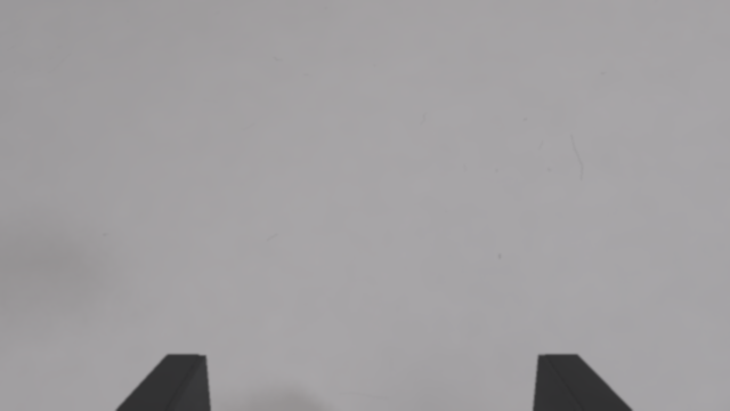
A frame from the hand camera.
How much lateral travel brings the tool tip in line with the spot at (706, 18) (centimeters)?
Right by 27.0 cm.

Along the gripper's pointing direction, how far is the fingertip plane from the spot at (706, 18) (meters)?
Roughly 0.319 m.

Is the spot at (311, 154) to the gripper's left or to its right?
Left.

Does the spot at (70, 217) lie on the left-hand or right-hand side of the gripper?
Left.

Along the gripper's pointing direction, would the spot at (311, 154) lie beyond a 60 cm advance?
No.

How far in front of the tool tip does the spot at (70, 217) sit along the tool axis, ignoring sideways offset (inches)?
Roughly 9.0 in.

